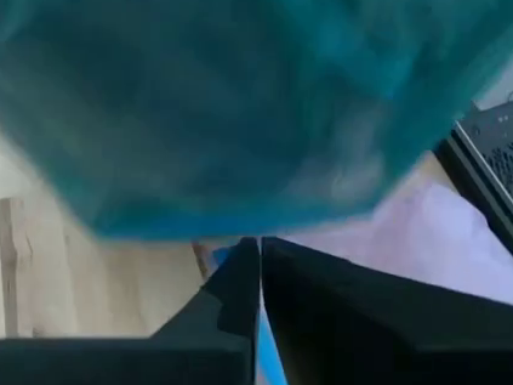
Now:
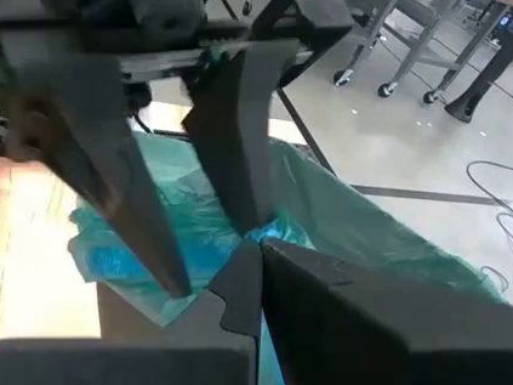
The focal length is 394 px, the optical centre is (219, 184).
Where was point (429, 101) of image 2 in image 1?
out of view
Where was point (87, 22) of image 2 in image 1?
moved
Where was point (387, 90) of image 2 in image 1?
out of view
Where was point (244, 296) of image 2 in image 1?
on the gripper
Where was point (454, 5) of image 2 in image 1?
out of view
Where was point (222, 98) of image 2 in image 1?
moved
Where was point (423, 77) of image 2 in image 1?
out of view
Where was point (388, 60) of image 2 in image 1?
out of view
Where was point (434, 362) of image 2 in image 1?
on the gripper
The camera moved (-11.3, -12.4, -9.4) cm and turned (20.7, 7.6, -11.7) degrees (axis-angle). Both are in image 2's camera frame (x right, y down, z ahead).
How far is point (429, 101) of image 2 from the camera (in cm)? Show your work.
Same point in image 1: out of view, so can't triangulate
Depth by eye ≈ 351.0 cm
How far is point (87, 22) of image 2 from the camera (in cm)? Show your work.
Same point in image 1: it moved, so can't triangulate
Depth by eye ≈ 12.9 cm
